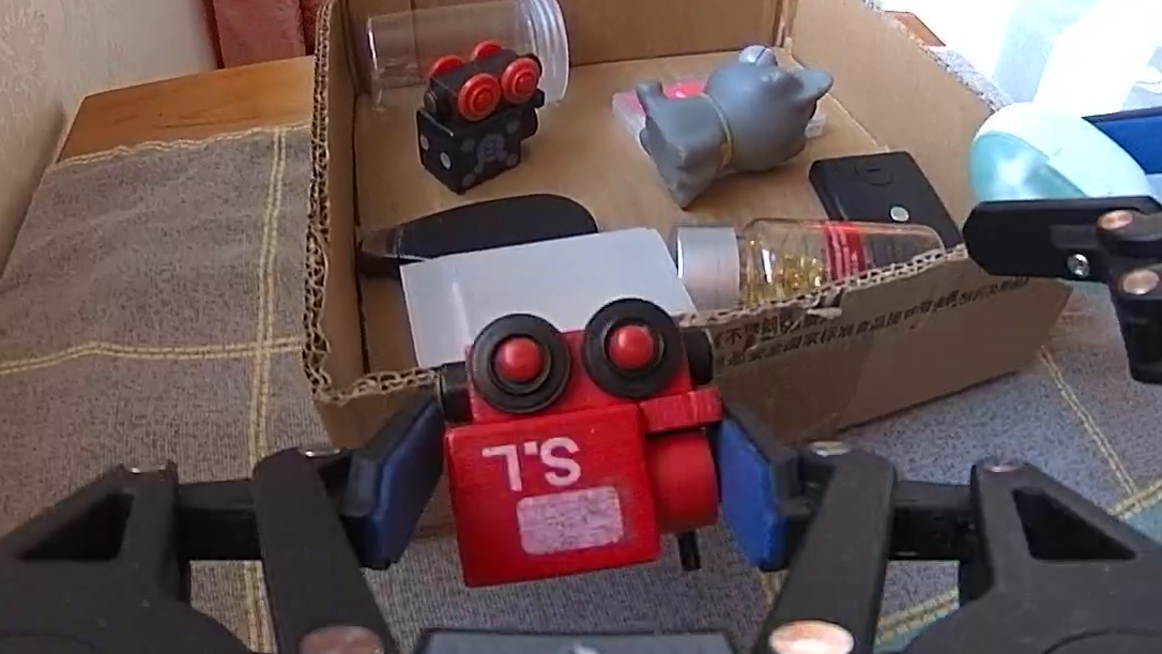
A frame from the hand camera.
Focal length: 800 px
Q: Check whether the width of the red toy train located at x=576, y=443 is under 80 millimetres. True or false?
A: True.
Q: Please identify which of the red toy train located at x=576, y=443 and the grey figurine is nearest the camera. Reply in plain English.
A: In the comparison between the red toy train located at x=576, y=443 and the grey figurine, the closer to the camera is the red toy train.
Q: Straight-line distance, the grey figurine located at x=748, y=120 to the cardboard box located at x=885, y=343? Reply in plain English.
A: Between the grey figurine located at x=748, y=120 and the cardboard box located at x=885, y=343, the distance is 114 millimetres.
